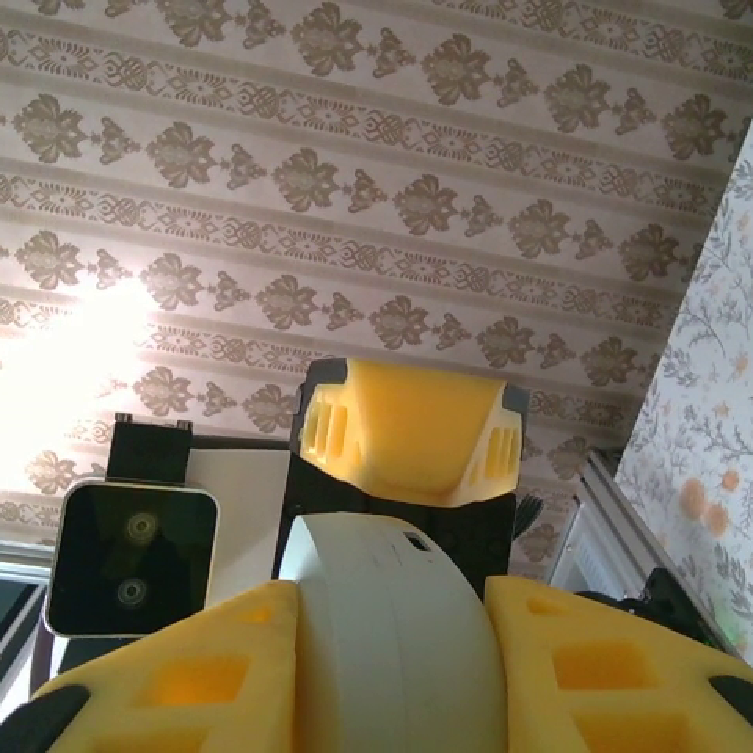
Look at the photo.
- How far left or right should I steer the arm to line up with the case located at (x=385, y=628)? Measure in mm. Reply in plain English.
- Probably 2 millimeters to the left.
